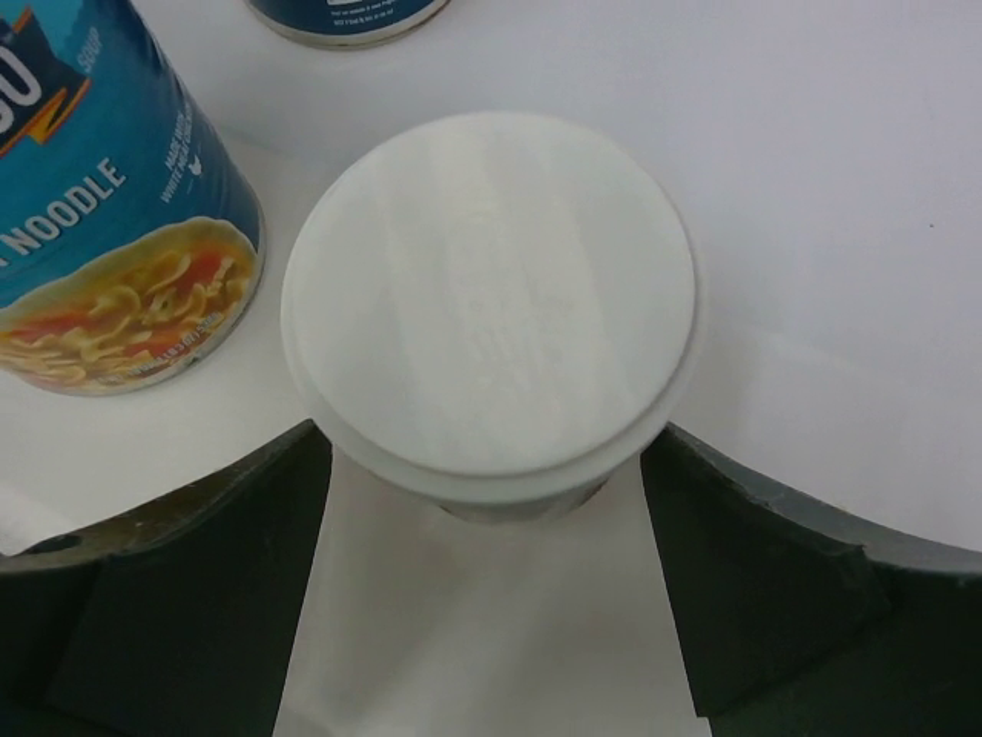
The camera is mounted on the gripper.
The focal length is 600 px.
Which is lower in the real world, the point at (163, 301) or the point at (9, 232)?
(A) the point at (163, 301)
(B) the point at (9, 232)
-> A
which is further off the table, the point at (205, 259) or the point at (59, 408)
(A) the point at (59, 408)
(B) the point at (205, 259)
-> B
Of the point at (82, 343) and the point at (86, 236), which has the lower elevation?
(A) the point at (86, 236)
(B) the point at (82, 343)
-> B
